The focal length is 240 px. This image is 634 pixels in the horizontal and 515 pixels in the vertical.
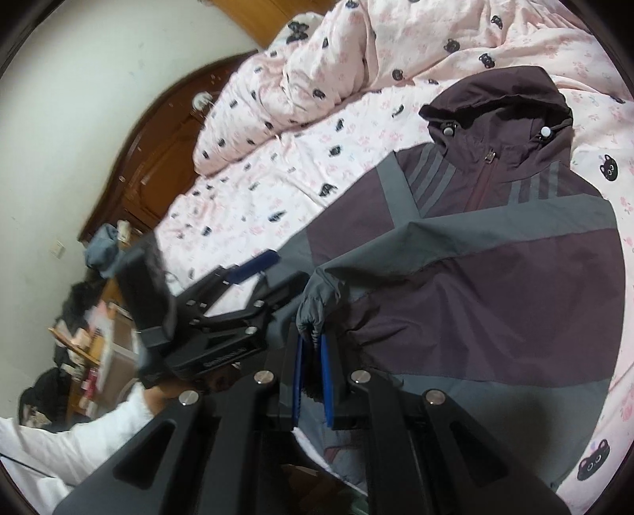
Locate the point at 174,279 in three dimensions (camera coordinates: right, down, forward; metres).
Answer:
(-0.368, 0.035, 0.588)

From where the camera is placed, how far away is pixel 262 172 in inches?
23.58

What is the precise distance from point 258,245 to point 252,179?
31.1cm

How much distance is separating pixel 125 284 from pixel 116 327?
2.003ft

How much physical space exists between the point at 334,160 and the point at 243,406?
40.6cm

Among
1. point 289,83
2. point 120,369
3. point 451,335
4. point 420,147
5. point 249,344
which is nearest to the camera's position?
point 451,335

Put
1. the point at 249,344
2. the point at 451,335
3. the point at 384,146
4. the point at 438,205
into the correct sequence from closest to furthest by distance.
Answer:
1. the point at 451,335
2. the point at 249,344
3. the point at 438,205
4. the point at 384,146

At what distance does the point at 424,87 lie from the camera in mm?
304

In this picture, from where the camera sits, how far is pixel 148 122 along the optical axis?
1.035 metres

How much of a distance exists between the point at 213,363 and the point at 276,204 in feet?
1.092

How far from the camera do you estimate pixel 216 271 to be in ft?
0.856

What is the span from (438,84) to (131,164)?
4.979ft

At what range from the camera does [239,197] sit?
0.581 m

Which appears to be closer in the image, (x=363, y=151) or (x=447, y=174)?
(x=447, y=174)

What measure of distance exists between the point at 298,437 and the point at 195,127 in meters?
1.586

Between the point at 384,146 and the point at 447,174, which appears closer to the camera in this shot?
the point at 447,174

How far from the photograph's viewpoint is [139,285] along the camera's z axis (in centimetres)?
13.5

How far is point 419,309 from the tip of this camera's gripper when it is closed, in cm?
6.6

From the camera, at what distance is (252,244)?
15.37 inches

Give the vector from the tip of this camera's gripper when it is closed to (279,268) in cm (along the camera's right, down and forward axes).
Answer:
(-3.5, -3.5, 13.5)

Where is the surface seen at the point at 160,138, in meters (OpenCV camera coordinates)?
(-0.901, -0.769, 1.111)

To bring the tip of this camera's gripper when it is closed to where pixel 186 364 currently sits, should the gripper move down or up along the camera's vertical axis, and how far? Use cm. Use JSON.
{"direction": "down", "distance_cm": 3.2}

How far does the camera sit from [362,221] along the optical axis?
0.226 m

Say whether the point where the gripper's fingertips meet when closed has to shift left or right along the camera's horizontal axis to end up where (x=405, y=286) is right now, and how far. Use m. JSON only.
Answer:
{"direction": "right", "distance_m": 0.058}

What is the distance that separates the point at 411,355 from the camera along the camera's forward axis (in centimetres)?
13.1

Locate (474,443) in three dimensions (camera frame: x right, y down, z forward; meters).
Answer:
(0.042, 0.046, 0.040)

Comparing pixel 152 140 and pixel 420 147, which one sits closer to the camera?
pixel 420 147
